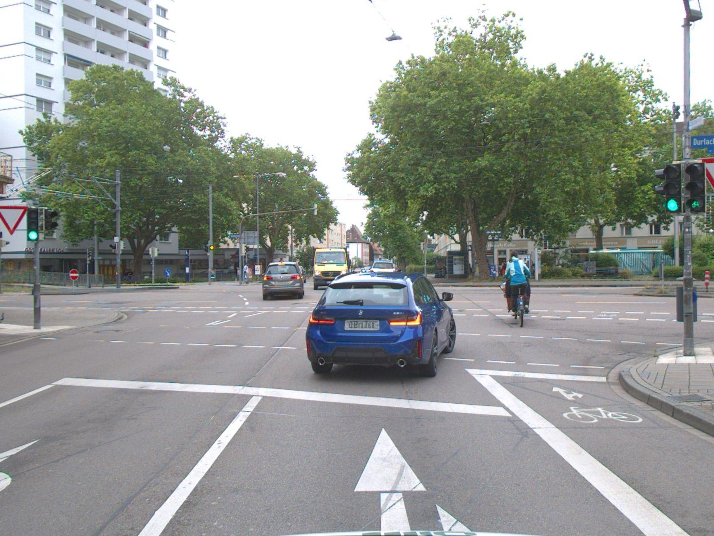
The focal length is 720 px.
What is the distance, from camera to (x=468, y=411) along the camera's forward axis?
7756 mm

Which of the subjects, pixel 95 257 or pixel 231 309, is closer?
pixel 231 309

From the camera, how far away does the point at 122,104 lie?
74.5 m

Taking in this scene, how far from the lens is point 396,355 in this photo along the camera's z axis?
9375 mm

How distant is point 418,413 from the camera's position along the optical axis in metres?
7.65

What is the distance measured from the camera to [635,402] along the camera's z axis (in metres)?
8.17

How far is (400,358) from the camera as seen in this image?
9.48m

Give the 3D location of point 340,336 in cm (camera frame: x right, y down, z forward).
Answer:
(-21, 87, 958)

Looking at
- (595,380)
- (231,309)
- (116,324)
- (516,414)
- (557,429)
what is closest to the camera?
(557,429)

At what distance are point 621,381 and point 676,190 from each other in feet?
13.5

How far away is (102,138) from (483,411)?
231 feet

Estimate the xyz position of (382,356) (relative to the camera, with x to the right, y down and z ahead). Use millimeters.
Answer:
(332, 1094, 9357)

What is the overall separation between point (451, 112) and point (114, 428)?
47334 mm

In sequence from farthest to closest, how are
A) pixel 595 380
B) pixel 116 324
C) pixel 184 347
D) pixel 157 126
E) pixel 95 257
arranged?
1. pixel 95 257
2. pixel 157 126
3. pixel 116 324
4. pixel 184 347
5. pixel 595 380

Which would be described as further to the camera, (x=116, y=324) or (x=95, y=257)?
(x=95, y=257)

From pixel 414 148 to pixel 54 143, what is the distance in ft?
130

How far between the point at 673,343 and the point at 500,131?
47.8 m

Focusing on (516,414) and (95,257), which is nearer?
(516,414)

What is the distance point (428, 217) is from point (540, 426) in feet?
225

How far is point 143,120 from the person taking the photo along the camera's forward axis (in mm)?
71307

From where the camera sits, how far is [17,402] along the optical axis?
9.01 m

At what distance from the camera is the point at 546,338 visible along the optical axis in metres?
15.1

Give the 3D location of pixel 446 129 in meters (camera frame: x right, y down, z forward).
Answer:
(6.45, -9.55, 51.92)
